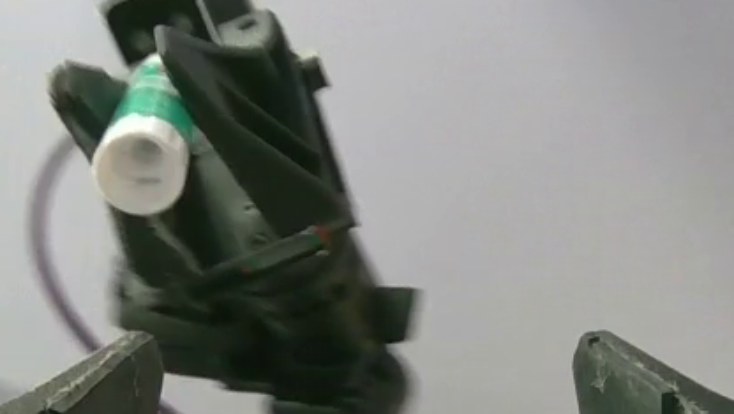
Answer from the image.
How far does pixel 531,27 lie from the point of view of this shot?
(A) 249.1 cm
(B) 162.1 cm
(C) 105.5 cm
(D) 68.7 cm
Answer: D
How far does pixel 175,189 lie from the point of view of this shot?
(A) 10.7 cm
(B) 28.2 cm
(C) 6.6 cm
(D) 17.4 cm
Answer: D
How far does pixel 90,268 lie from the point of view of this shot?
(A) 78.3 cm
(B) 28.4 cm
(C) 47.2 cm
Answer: A
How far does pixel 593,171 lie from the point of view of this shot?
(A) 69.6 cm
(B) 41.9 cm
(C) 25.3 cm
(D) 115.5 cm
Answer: A
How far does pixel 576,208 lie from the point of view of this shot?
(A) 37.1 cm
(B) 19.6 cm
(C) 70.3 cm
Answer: C
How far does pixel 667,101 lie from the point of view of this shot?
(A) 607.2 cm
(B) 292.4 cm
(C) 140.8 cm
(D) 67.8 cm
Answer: D
